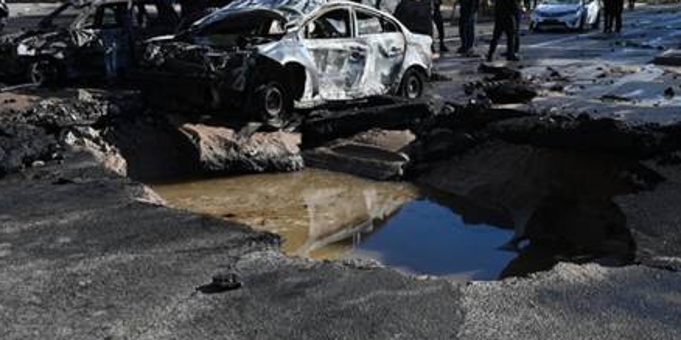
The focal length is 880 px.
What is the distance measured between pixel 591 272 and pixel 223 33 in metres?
7.57

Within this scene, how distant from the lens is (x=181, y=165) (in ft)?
34.9

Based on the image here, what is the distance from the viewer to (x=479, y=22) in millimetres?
38173

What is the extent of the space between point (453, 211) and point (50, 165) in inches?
168

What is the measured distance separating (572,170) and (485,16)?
3268 cm

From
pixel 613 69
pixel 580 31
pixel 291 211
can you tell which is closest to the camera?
pixel 291 211

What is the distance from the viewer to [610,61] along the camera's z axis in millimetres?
20571

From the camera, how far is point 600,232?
7.75m

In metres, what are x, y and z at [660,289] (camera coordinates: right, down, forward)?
(2.06, 0.77, 5.67)

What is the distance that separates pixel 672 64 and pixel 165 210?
15195 mm

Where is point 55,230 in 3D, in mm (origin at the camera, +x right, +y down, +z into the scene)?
(-2279, 484, 7141)

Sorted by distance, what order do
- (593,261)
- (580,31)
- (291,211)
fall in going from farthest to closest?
(580,31)
(291,211)
(593,261)

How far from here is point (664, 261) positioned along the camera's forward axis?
6.26 metres

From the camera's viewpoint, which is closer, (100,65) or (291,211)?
(291,211)

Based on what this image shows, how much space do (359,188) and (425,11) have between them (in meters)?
10.7

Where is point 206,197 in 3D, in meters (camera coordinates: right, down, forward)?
(-1.43, 0.30, 9.49)

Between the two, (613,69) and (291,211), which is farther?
(613,69)

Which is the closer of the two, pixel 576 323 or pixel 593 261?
pixel 576 323

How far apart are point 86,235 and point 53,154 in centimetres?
301

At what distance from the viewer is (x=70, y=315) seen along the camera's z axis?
5370mm

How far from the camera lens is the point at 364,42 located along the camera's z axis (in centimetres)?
1244

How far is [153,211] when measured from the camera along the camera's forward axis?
24.9 ft

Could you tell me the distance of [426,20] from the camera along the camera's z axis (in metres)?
19.8
